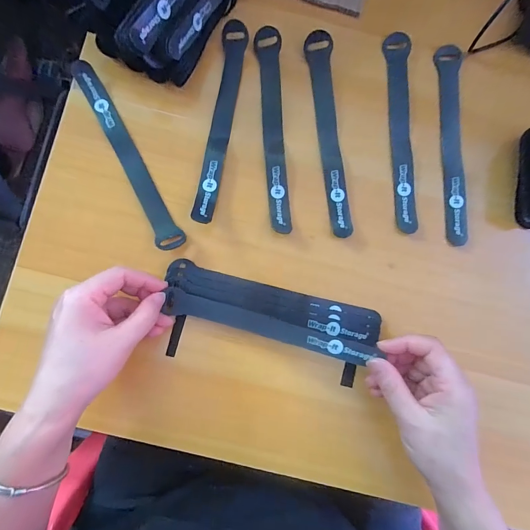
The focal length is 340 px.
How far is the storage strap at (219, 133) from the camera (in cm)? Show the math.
Edge pixels: (237, 20), (202, 223)
Real size ≈ 19.7 cm
Size in pixels = √((237 − 202)² + (223 − 20)²) = 206 px
Distance = focal length × real size / size in pixels = 340 × 19.7 / 206 = 32.5 cm
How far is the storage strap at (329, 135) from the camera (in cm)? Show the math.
Edge pixels: (317, 30), (338, 237)
Real size ≈ 20.6 cm
Size in pixels = √((338 − 317)² + (237 − 30)²) = 208 px
Distance = focal length × real size / size in pixels = 340 × 20.6 / 208 = 33.7 cm
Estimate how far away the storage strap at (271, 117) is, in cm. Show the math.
Edge pixels: (266, 26), (279, 233)
Real size ≈ 20.2 cm
Size in pixels = √((279 − 266)² + (233 − 26)²) = 207 px
Distance = focal length × real size / size in pixels = 340 × 20.2 / 207 = 33.2 cm
